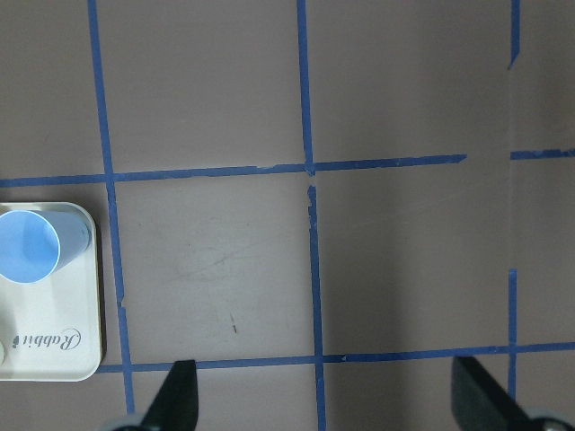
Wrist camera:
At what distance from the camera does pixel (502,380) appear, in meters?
Estimated at 0.524 meters.
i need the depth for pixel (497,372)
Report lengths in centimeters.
Roughly 52.3 centimeters.
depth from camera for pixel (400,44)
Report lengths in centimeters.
The depth is 48.0 centimeters.
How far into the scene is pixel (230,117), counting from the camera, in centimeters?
About 49.0 centimeters.
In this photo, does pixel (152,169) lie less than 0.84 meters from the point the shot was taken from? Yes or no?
yes
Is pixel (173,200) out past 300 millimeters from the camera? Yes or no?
yes
